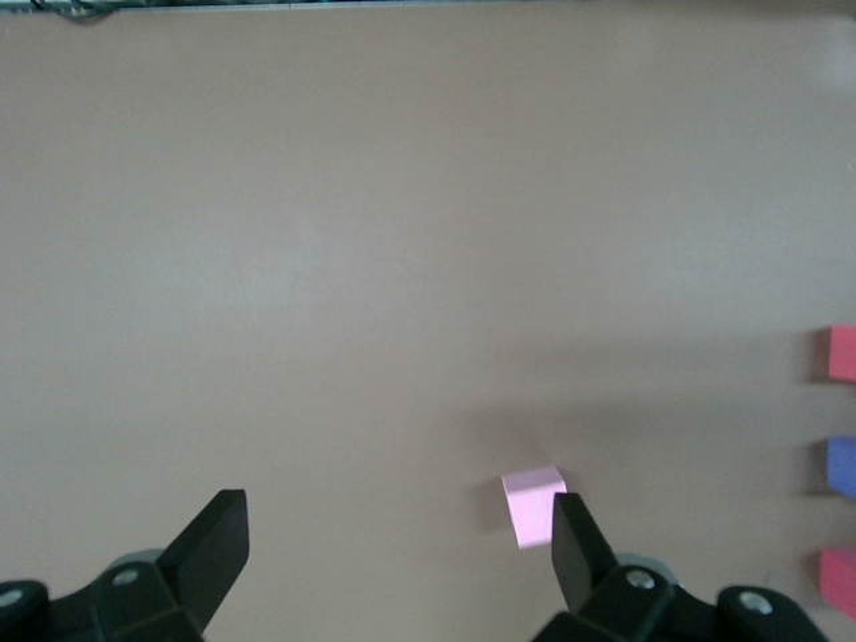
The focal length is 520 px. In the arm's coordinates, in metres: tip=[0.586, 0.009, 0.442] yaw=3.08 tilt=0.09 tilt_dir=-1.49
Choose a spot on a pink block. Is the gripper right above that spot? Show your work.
Pink block: pixel (530, 488)
Spot straight below the gripper: (429, 379)
Error right in the picture: about 0.109 m
Error up in the picture: about -0.115 m
Picture right, in the arm's axes = (cos(yaw), sin(yaw)) = (cos(3.08), sin(3.08)) = (-0.998, 0.062)
Picture up, in the arm's axes = (-sin(yaw), cos(yaw)) = (-0.062, -0.998)
Move = error right * picture right + error up * picture up = 0.109 * (-0.998, 0.062) + (-0.115) * (-0.062, -0.998) = (-0.102, 0.122) m
New position = tip + move = (0.586, 0.009) + (-0.102, 0.122) = (0.484, 0.131) m
Length of the move = sqrt((-0.102)^2 + 0.122^2) = 0.159 m
Lined up (within 0.02 m)? 0.159 >= 0.02, so no
